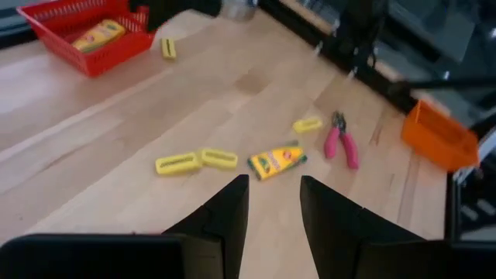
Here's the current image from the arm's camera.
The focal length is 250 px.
1. Please report the distance between the fingertips and the yellow crayon box located at x=269, y=163.
about 28.0 cm
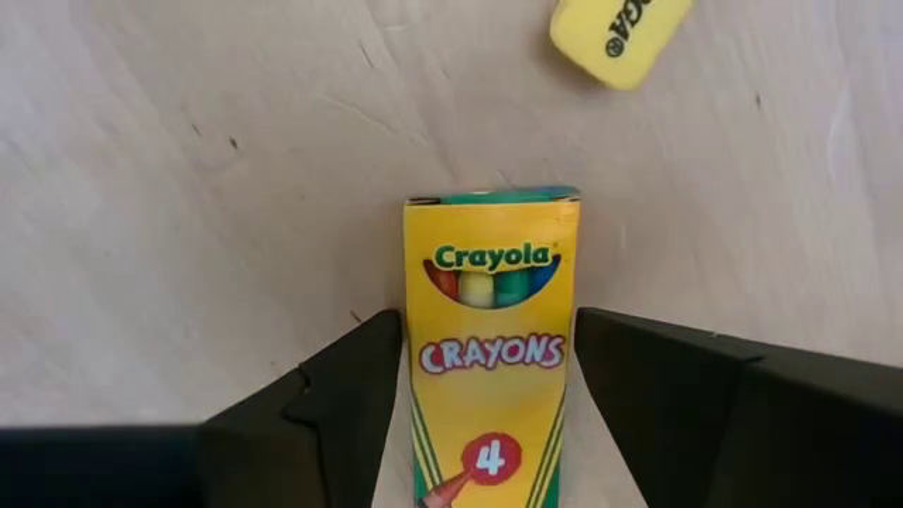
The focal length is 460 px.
2. Please report the distance between the fingertips and the yellow Crayola crayon box located at x=490, y=240.
about 2.7 cm
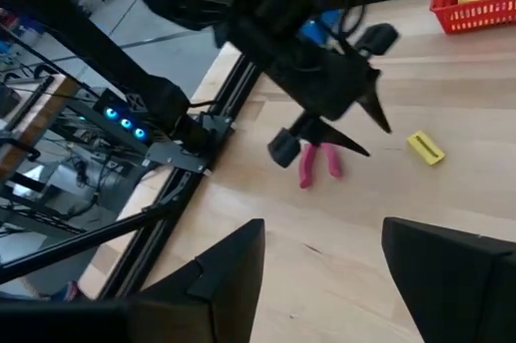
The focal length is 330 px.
3. Please report the distance between the fingertips and the pliers located at x=308, y=156.
about 39.0 cm
